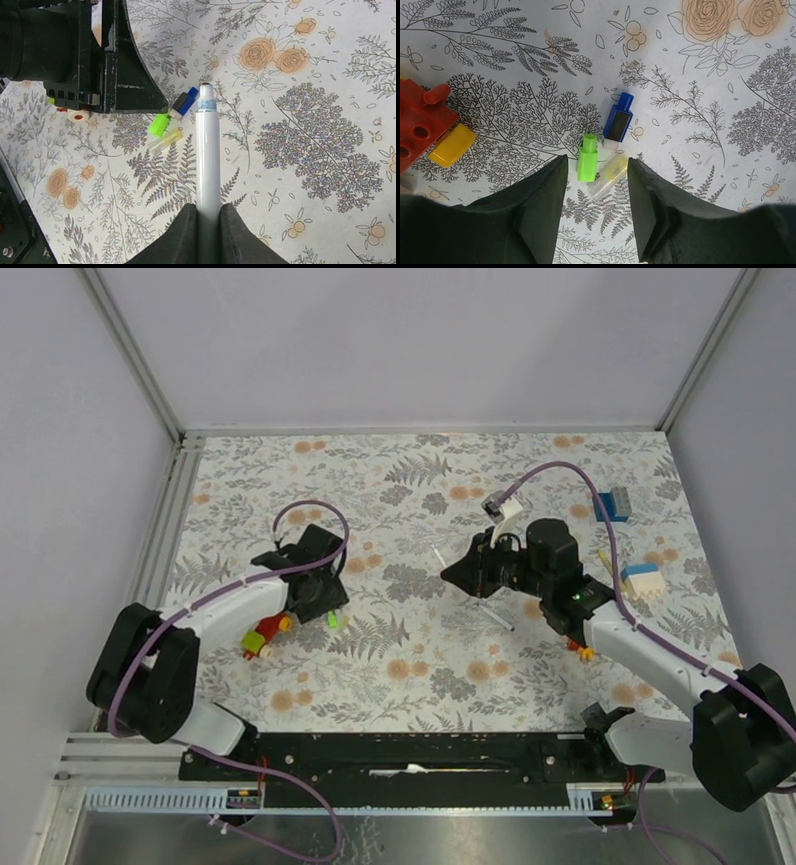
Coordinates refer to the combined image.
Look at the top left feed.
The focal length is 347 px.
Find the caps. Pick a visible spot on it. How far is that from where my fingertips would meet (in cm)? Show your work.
Where the fingertips would meet: pixel (208, 211), depth ≈ 14.9 cm
Caps: pixel (159, 123), depth ≈ 38.7 cm
Ahead = object depth - fingertip depth = 38.7 - 14.9 = 23.8 cm
Right of the fingertips ≈ -5.6 cm
Down from the fingertips ≈ -6.9 cm
Straight-line distance = √(ahead² + right² + down²) = √(23.8² + (-5.6)² + (-6.9)²) = 25.4 cm
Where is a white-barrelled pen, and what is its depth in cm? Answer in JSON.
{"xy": [207, 158], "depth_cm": 13.0}
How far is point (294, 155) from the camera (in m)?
0.315
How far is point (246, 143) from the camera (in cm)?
34.2
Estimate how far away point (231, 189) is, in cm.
33.5
